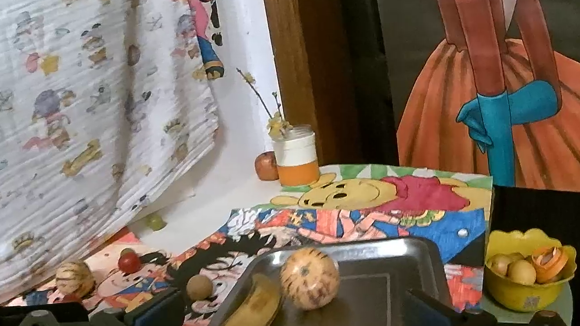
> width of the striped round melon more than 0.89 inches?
yes
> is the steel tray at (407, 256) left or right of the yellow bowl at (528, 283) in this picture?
left
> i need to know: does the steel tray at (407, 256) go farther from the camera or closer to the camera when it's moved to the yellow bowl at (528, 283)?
farther
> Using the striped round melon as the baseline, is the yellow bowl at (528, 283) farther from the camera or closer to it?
farther
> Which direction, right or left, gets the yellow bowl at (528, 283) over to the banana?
left
